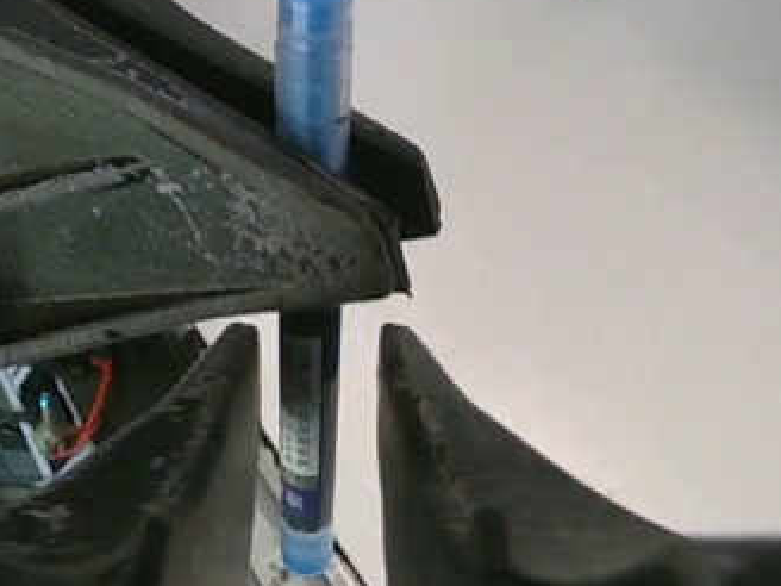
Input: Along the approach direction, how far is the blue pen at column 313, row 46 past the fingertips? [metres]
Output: 0.010 m.
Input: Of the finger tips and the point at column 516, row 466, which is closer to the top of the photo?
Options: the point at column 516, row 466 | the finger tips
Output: the finger tips
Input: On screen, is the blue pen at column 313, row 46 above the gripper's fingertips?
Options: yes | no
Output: yes
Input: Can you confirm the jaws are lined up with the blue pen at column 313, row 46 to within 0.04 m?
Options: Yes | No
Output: No
